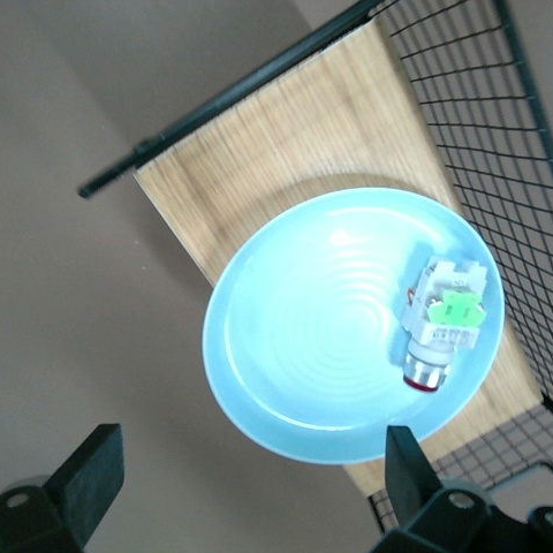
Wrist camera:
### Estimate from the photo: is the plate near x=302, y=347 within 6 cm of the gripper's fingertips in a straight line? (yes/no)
No

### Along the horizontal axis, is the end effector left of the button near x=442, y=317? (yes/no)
Yes

